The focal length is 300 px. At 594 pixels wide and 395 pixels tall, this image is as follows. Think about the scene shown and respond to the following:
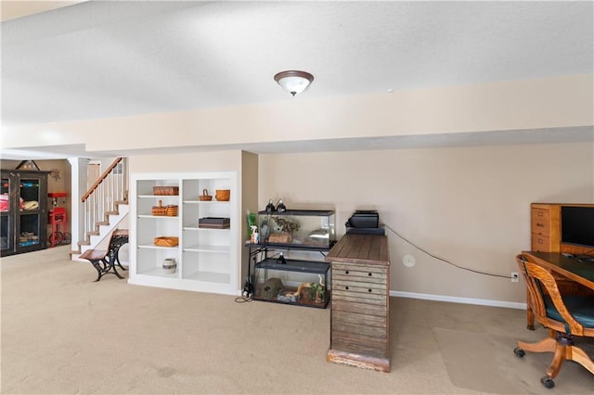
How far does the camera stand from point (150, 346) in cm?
263

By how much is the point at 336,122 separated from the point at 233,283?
8.11 feet

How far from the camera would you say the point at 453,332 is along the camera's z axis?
2.89 meters

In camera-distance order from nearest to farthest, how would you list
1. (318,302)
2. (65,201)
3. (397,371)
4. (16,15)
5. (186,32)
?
(16,15), (186,32), (397,371), (318,302), (65,201)

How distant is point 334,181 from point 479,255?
78.6 inches

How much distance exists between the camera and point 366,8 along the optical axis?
4.91 ft

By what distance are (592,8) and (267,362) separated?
3018mm

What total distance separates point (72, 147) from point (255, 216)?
297cm

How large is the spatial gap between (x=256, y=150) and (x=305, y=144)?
2.91 ft

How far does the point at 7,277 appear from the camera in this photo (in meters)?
4.59

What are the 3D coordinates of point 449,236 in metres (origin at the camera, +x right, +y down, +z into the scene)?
(1.91, 0.49, 3.69)

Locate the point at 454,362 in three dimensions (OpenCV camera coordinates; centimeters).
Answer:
(128, 134, 240)

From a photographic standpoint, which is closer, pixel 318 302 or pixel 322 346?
pixel 322 346

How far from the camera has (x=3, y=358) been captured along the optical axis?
2.43 metres

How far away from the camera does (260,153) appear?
4.21 meters

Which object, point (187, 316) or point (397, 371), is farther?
point (187, 316)

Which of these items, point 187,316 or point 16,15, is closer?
point 16,15

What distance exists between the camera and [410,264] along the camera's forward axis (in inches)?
150

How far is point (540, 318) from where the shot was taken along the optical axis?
7.61ft

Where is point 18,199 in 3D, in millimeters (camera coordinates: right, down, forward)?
(-5790, 48, 6133)

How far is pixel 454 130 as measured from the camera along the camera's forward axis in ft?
8.61

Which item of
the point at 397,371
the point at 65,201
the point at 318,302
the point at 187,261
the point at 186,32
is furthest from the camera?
the point at 65,201

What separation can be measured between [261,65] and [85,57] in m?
1.20
